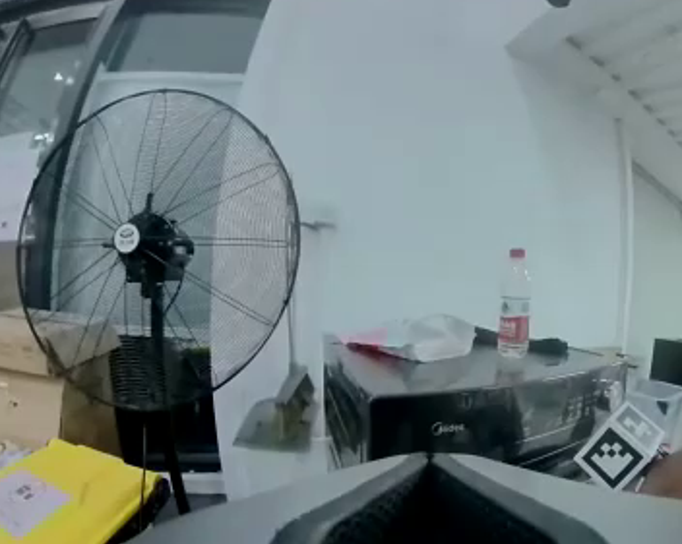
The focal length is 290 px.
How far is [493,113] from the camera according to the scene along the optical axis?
1.17 meters

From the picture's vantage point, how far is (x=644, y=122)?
4.406 feet

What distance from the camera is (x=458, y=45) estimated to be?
116.0 cm

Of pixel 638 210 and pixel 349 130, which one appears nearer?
pixel 349 130

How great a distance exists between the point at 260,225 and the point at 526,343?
852mm

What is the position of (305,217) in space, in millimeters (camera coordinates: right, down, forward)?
(-125, -186, 1037)

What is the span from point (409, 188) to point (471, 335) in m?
0.72

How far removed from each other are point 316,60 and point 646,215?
2.58 meters

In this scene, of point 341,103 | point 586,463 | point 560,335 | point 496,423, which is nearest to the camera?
point 586,463

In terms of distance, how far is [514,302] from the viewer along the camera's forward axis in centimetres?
49.1

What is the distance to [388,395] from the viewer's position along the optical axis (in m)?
0.32

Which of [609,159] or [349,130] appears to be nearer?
[349,130]

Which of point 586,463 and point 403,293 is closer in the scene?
point 586,463

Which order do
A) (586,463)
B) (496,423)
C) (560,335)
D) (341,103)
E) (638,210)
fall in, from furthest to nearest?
1. (638,210)
2. (560,335)
3. (341,103)
4. (496,423)
5. (586,463)

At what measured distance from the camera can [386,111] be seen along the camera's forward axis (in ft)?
3.59

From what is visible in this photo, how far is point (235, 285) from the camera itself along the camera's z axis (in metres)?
0.96

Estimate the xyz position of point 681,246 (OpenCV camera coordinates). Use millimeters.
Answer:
(3292, -412, 1671)

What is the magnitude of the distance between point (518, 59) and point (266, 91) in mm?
1282

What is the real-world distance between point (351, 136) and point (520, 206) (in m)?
0.81

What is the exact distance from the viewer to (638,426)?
18.1 cm

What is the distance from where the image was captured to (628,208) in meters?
1.30

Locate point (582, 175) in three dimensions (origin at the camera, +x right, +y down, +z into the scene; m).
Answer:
(1.308, -0.612, 1.264)

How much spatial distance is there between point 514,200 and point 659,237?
6.415 ft
